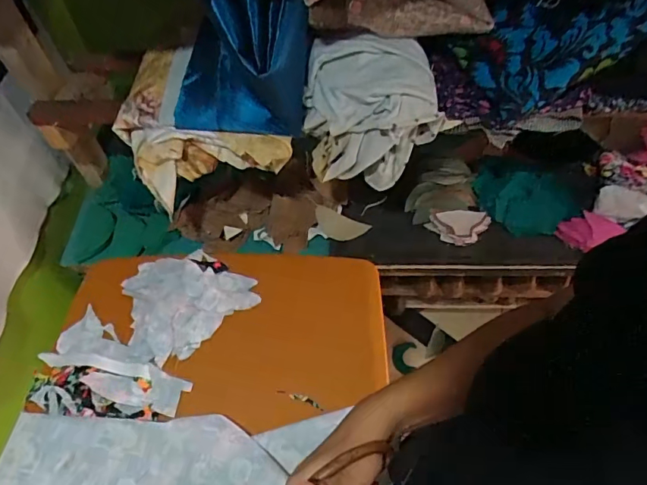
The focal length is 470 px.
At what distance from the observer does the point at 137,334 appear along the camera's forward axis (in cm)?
67.6

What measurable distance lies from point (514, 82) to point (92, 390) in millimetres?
698

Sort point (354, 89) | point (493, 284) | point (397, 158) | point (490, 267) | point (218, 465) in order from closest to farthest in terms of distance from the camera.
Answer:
point (218, 465), point (354, 89), point (397, 158), point (490, 267), point (493, 284)

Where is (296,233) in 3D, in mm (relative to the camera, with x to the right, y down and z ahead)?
(-50, -17, 887)

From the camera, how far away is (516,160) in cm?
97.3

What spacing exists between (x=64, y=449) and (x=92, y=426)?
0.132 feet

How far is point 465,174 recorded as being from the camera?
0.904 m

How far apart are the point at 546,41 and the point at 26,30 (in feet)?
2.587

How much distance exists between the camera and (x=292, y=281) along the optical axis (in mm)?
717

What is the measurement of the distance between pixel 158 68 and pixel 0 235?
40.9 cm

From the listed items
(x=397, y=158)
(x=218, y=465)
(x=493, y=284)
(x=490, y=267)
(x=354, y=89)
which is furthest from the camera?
(x=493, y=284)

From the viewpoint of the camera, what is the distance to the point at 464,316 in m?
1.399

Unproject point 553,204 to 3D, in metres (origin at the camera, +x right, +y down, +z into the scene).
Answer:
(0.443, -0.072, 0.902)

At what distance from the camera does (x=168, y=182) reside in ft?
2.320

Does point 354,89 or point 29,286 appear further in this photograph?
point 29,286

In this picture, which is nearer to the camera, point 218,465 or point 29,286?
point 218,465

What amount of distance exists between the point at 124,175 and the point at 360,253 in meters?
0.497

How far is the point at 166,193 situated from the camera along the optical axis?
713mm

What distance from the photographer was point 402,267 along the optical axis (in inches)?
34.16

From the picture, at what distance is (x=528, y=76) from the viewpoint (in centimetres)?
62.8

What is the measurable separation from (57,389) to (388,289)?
27.23 inches

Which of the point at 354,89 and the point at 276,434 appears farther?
the point at 354,89

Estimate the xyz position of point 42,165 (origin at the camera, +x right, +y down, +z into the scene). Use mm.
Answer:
(-561, -153, 934)
